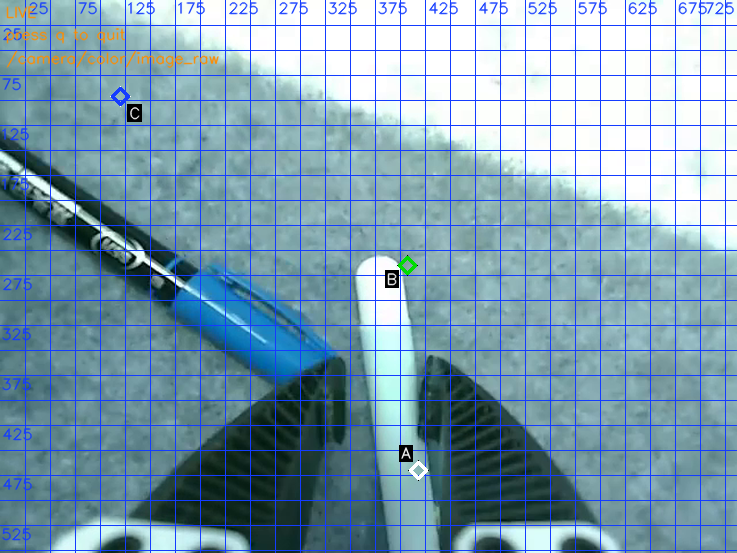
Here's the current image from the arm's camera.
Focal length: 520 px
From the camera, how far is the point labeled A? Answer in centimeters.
About 12.2 centimeters
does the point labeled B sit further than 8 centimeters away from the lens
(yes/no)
Yes
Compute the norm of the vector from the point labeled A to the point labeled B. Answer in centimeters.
About 4.9 centimeters
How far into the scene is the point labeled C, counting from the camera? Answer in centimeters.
About 12.2 centimeters
